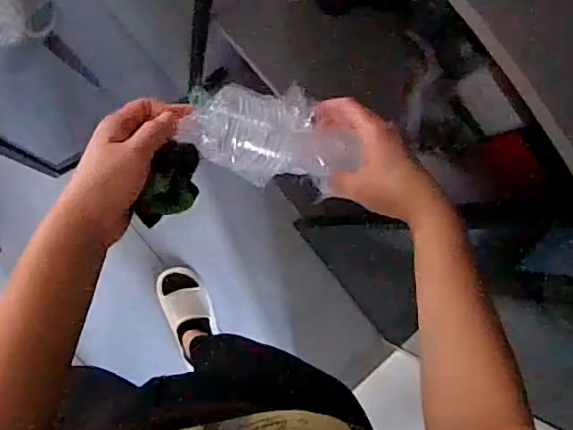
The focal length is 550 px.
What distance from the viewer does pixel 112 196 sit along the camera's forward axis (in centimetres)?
36.3

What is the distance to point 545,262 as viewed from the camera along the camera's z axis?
747mm

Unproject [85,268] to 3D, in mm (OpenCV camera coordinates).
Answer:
(-135, 37, 353)

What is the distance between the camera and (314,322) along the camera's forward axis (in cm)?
140.3

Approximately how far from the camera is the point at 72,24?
1228mm

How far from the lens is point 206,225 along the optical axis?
132.8 cm

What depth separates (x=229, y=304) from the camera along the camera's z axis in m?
1.34

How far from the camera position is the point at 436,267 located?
16.92 inches

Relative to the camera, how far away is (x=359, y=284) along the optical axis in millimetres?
1390

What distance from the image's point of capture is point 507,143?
0.80 meters
